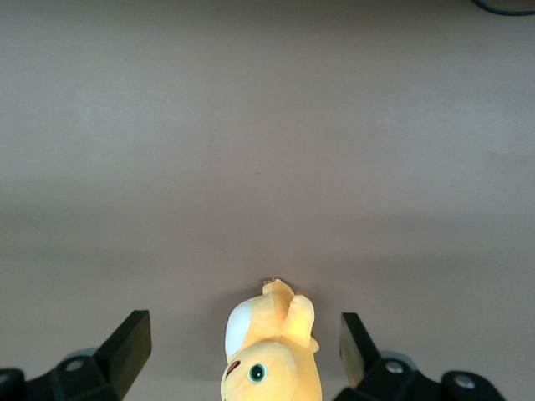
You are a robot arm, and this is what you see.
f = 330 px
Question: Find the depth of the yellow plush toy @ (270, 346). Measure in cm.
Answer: around 40.8 centimeters

